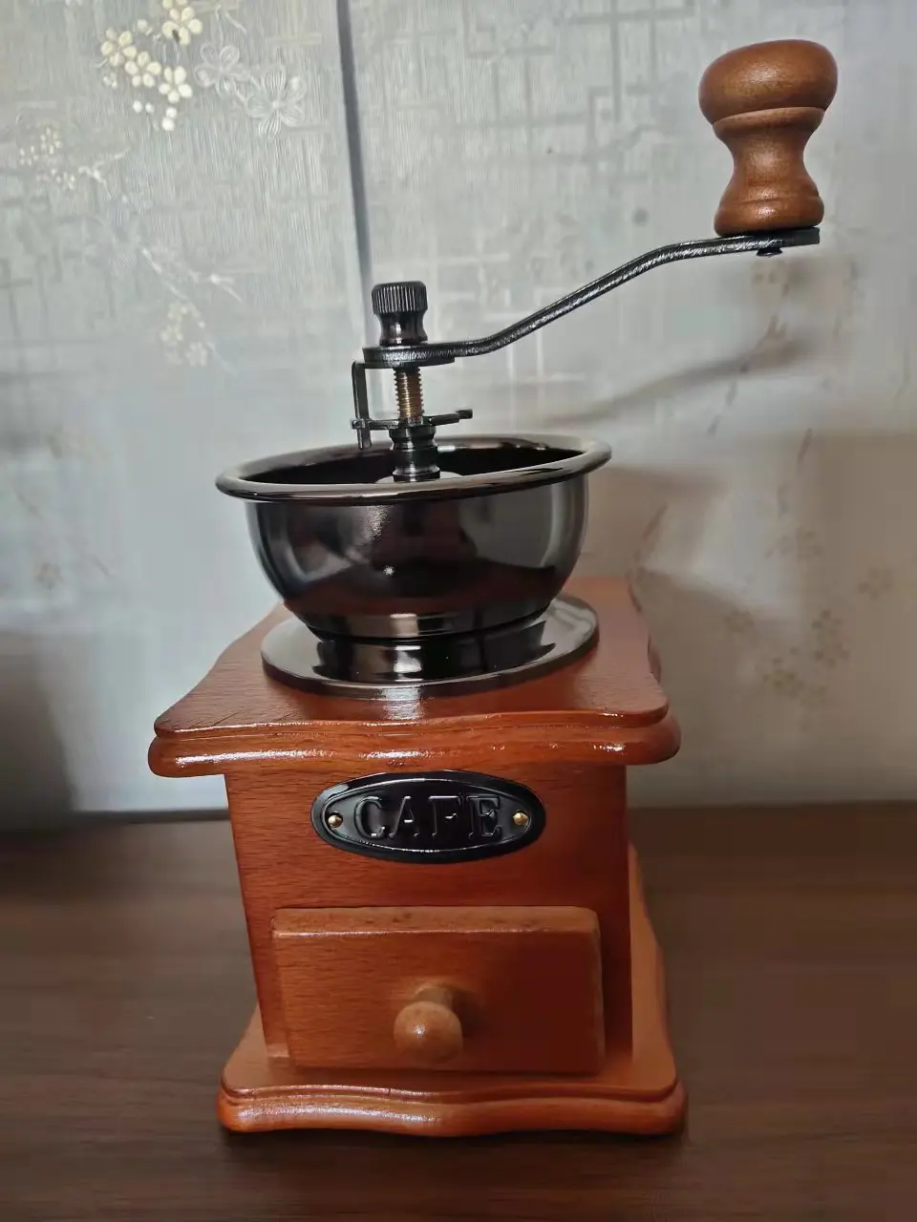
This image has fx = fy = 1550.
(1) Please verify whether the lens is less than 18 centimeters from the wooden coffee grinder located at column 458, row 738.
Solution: No.
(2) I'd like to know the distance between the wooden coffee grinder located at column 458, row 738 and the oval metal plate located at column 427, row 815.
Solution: Roughly 1.9 centimeters.
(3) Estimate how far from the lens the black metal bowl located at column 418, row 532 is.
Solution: Roughly 33.2 centimeters.
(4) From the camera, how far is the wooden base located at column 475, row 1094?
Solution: Roughly 34.7 centimeters.
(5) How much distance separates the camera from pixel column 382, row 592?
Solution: Roughly 34.2 centimeters.
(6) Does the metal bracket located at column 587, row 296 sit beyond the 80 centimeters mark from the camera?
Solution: No.
